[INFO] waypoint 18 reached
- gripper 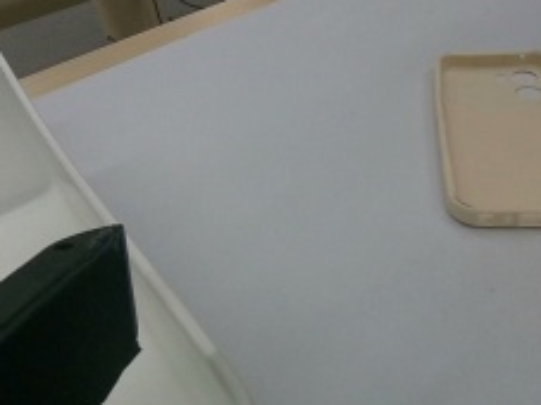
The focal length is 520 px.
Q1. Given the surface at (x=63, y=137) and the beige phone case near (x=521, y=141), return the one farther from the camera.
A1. The more distant is the surface at (x=63, y=137).

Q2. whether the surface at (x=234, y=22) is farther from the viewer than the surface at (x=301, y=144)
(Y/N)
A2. Y

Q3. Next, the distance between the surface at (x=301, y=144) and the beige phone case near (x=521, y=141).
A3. It comes to 13.5 cm.

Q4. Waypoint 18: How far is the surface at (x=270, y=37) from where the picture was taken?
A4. About 45.6 cm.

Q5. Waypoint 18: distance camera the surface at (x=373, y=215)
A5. It's roughly 27.2 cm from the lens.

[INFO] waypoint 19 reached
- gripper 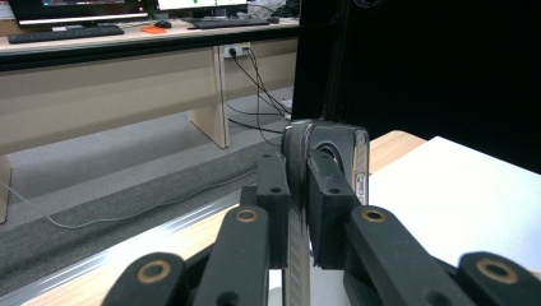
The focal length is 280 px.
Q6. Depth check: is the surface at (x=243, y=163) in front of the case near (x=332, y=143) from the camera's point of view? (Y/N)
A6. N

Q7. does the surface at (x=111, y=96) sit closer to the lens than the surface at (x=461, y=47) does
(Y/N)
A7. N

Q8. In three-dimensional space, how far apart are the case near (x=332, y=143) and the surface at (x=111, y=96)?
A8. Best guess: 147.8 cm.

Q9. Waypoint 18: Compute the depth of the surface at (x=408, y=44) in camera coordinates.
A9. Close to 41.2 cm.

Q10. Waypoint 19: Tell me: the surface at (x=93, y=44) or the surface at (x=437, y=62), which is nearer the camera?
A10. The surface at (x=93, y=44) is nearer.

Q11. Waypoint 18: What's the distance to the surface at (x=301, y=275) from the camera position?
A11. I'd say 24.9 cm.

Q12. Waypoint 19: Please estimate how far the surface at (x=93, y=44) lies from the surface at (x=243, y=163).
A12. About 103.5 cm apart.

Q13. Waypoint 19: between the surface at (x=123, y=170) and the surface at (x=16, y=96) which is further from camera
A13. I'd go with the surface at (x=123, y=170).

